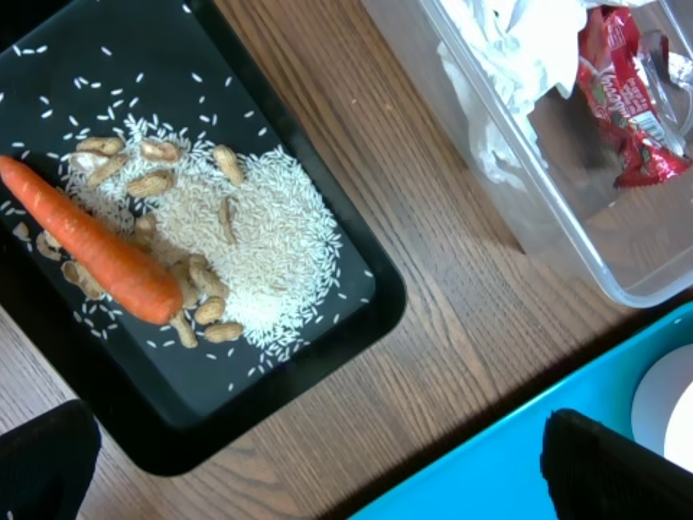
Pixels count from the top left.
The arm brings its fingertips to the red wrapper by translating the gripper 16.5 centimetres right, 2.7 centimetres up and 18.2 centimetres forward.
Relative to my fingers, the black tray at (x=171, y=431) is on my left.
The lateral correction needed for the carrot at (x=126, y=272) is to the left.
The distance from the camera to the carrot comes out to 26.2 centimetres.
The forward offset of the black tray at (x=171, y=431) from the gripper's fingertips along the gripper's axis is 15.5 centimetres.
